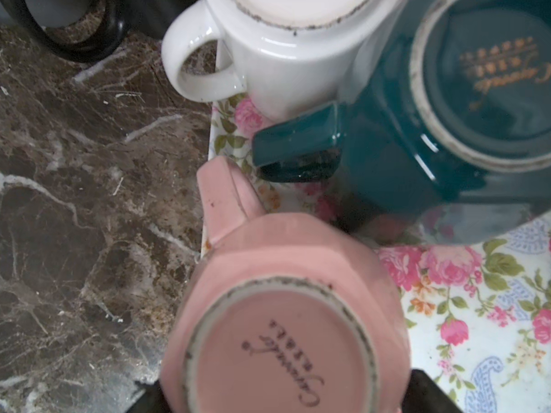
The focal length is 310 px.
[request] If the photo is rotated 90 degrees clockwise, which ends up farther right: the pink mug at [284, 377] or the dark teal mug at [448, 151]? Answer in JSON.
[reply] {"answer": "the dark teal mug"}
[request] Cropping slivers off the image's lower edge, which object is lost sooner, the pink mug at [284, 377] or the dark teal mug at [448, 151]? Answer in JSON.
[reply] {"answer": "the pink mug"}
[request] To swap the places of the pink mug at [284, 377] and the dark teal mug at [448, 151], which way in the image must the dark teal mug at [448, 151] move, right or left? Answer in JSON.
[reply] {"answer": "left"}
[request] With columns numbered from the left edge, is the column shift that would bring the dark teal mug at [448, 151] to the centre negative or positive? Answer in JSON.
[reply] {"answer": "negative"}
